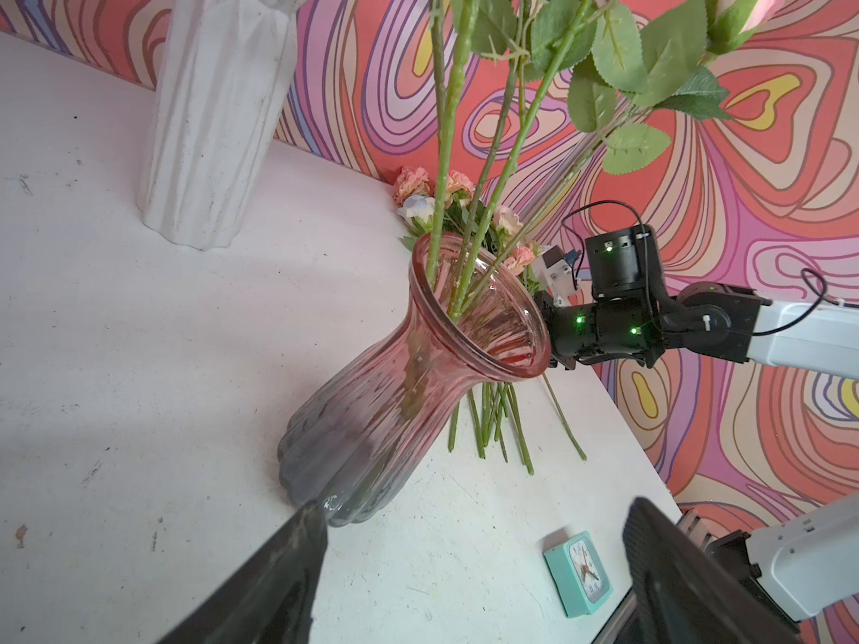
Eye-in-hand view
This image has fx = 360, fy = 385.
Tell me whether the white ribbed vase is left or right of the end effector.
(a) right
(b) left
(b) left
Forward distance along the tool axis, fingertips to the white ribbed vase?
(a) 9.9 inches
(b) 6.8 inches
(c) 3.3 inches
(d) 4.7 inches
(a) 9.9 inches
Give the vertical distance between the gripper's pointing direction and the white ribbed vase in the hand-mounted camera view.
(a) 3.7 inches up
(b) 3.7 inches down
(a) 3.7 inches up
